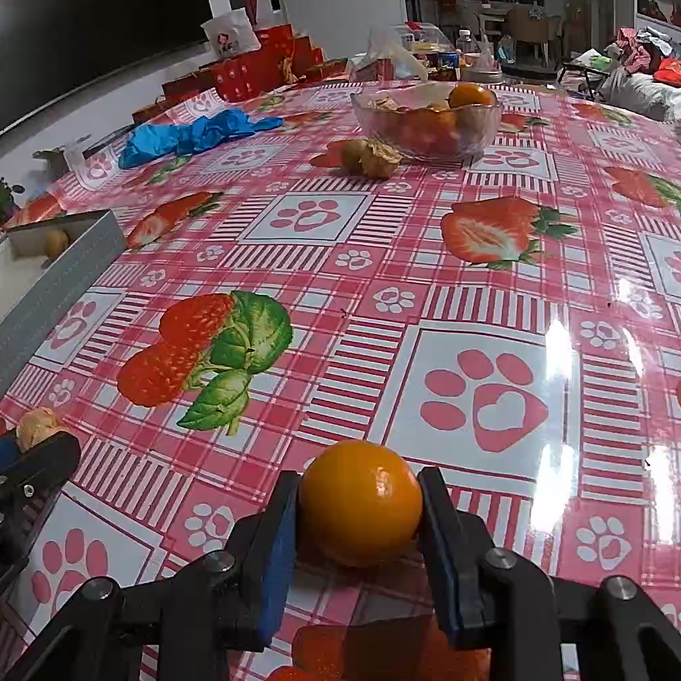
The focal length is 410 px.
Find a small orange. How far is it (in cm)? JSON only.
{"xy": [466, 93], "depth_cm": 27.9}
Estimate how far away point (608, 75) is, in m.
1.452
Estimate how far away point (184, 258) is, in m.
0.247
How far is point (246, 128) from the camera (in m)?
0.430
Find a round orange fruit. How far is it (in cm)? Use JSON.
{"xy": [361, 501], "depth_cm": 9.7}
